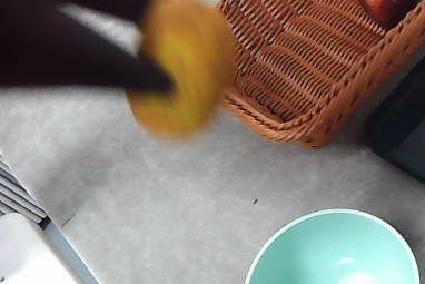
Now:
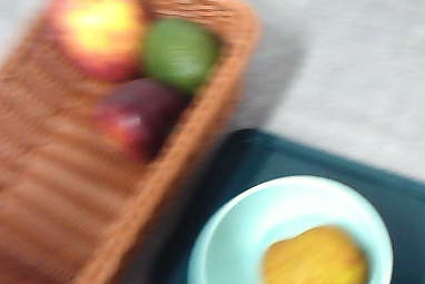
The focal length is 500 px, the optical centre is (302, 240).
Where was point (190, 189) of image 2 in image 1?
[415, 61]
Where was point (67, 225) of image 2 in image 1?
[306, 77]
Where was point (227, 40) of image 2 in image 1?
out of view
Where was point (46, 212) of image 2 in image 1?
[290, 66]
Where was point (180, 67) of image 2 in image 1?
out of view
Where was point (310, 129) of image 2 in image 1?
out of view
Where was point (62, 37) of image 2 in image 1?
out of view
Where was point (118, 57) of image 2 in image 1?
out of view
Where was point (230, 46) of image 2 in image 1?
out of view
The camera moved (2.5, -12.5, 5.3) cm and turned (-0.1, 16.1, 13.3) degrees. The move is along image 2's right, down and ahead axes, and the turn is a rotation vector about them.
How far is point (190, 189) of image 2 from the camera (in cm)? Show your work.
In image 1: (415, 61)
Lens distortion: small
Without the rotation = (415, 61) rotated by (0.1, -16.1, -13.3) degrees = (230, 57)
Disparity in y = 57 - 189 = -132 px
Pixels from centre = 57 - 240 = -183 px
Depth = (focal length * move down - pixels from centre * move ahead) / disparity = (500 * (-12.5) - (-183) * 5.3) / (-132) = (-6250 - (-969.9)) / (-132) = -5280.1 / (-132) = 40.0 cm
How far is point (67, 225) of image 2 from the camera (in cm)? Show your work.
In image 1: (306, 77)
Lens distortion: small
Without the rotation = (306, 77) rotated by (0.1, -16.1, -13.3) degrees = (123, 88)
Disparity in y = 88 - 225 = -137 px
Pixels from centre = 88 - 240 = -152 px
Depth = (focal length * move down - pixels from centre * move ahead) / disparity = (500 * (-12.5) - (-152) * 5.3) / (-137) = (-6250 - (-805.6)) / (-137) = -5444.4 / (-137) = 39.7 cm
